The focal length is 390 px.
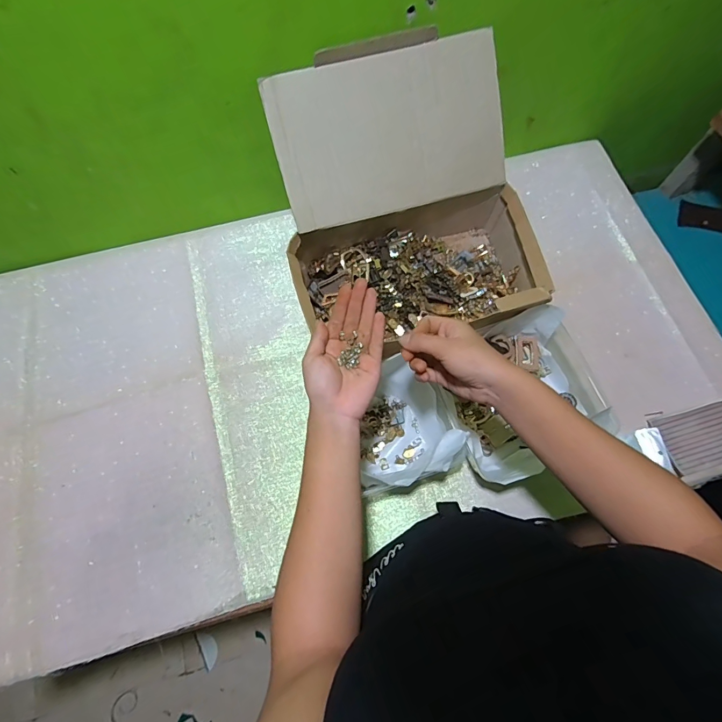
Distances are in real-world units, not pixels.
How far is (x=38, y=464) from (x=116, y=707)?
96.8 cm

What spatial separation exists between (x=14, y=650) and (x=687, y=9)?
1273 mm

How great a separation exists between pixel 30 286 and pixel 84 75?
379 millimetres

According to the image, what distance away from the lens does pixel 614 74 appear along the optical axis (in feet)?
2.176

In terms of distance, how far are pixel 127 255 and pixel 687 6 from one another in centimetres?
96.0

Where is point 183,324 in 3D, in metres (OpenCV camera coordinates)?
(-0.288, -0.058, 0.639)

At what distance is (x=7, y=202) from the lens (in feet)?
1.919

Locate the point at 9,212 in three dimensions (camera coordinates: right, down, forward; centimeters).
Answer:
(-53.2, -22.4, 60.0)

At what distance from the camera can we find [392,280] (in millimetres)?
602

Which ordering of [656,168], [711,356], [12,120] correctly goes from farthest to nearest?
1. [656,168]
2. [711,356]
3. [12,120]

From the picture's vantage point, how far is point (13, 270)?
688 mm

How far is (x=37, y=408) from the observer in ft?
1.939

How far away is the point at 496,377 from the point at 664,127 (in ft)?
2.580

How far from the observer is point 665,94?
72.0cm

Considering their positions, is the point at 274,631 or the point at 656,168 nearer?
the point at 274,631

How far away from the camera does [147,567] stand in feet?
1.662

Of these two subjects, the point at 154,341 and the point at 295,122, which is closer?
the point at 295,122

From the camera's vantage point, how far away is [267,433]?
0.571 meters

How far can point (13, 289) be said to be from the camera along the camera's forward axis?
0.671 meters

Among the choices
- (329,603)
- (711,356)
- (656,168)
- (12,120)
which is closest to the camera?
(329,603)

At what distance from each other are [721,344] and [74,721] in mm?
1729

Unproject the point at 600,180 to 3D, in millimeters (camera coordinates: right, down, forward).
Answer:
(423, -319, 697)

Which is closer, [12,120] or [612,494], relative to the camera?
[612,494]
